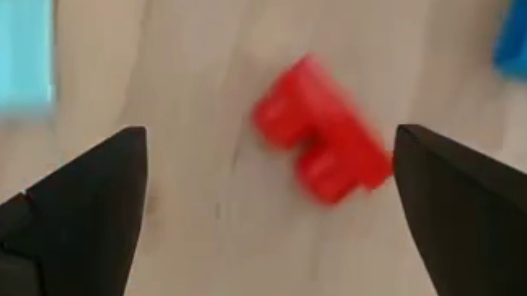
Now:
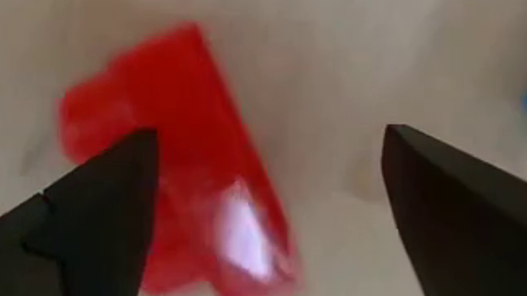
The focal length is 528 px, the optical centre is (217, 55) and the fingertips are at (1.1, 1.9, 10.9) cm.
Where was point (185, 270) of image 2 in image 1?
[344, 182]
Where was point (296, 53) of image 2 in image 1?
[357, 56]
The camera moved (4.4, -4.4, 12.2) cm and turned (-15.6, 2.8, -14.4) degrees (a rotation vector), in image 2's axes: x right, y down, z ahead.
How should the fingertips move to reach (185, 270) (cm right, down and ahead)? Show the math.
Same point in image 1: (344, 182)
Lens distortion: small
Without the rotation = (344, 182) rotated by (15.6, -2.8, 14.4) degrees = (297, 60)
Parallax in y = 60 - 270 = -210 px
Pixels from centre = 60 - 55 = 5 px
Depth = (focal length × move down - pixels from centre × move ahead) / parallax = (528 × (-4.4) - 5 × 12.2) / (-210) = (-2323.2 - 61) / (-210) = -2384.2 / (-210) = 11.4 cm
Right of the camera = (x - centre x) × depth / focal length = (185 - 217) × 11.4 / 528 = -0.7 cm
Down from the camera = (y - centre y) × depth / focal length = (270 - 55) × 11.4 / 528 = 4.6 cm
From the fingertips = (right, down, depth) - fingertips = (-0.7, 4.6, 11.4) - (1.1, 1.9, 10.9) = (-1.8, 2.7, 0.5) cm
Between the fingers? no
